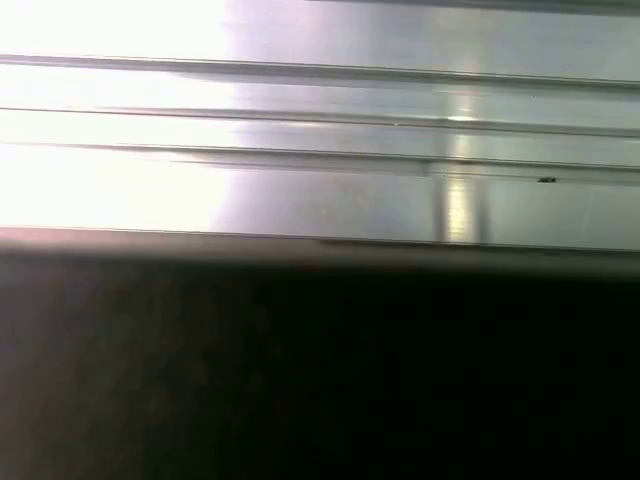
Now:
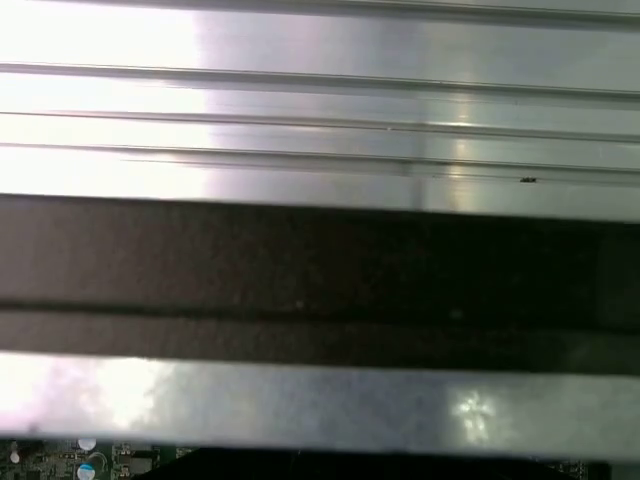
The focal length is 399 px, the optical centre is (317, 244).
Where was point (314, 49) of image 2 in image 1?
[320, 38]
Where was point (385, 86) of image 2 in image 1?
[394, 75]
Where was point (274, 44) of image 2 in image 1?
[279, 33]
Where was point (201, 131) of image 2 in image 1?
[206, 124]
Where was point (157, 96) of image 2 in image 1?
[161, 89]
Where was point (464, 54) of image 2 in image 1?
[475, 40]
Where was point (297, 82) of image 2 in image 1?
[303, 72]
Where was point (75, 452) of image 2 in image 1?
out of view
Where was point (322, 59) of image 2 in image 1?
[328, 48]
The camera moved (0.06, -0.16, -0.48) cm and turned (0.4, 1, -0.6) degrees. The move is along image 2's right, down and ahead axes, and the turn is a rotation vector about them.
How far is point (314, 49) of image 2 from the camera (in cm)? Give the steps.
Same point in image 1: (320, 38)
Lens distortion: small
With the camera's turn undone = (320, 38) rotated by (-0.4, -1, 0.6) degrees = (315, 42)
Shift in y = 42 - 49 = -7 px, too small to triangulate
Depth: about 20.0 cm
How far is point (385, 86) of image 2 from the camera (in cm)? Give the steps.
Same point in image 1: (394, 75)
Lens distortion: small
With the camera's turn undone = (394, 75) rotated by (-0.4, -1, 0.6) degrees = (388, 80)
Shift in y = 80 - 86 = -6 px, too small to triangulate
Depth: about 20.4 cm
